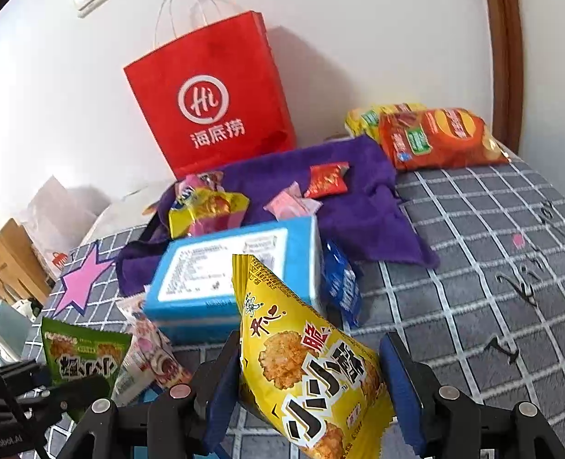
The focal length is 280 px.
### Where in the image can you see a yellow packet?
column 309, row 365

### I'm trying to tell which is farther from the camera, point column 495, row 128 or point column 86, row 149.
Farther: point column 86, row 149

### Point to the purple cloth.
column 355, row 182

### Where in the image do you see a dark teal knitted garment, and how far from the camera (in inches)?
I'd need a view that shows the dark teal knitted garment, and this one doesn't.

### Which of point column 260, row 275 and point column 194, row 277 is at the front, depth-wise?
Point column 260, row 275, I think.

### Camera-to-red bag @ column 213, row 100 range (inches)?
Around 16.0 inches.

